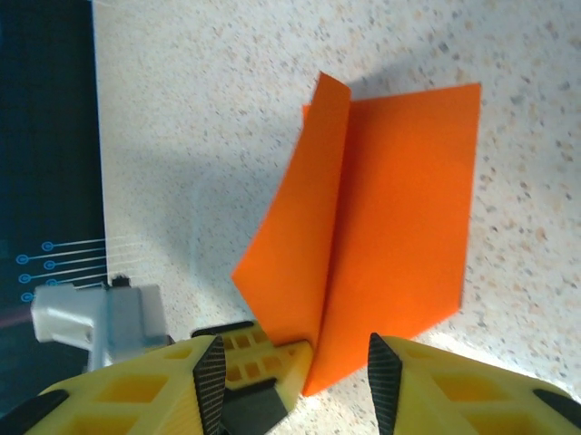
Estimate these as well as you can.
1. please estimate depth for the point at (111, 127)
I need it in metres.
0.558 m.
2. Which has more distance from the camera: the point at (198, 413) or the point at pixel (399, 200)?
The point at pixel (399, 200).
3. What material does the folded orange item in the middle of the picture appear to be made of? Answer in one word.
Paper
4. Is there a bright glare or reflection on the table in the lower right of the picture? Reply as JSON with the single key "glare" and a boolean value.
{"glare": true}
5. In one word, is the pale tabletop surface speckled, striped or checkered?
Speckled
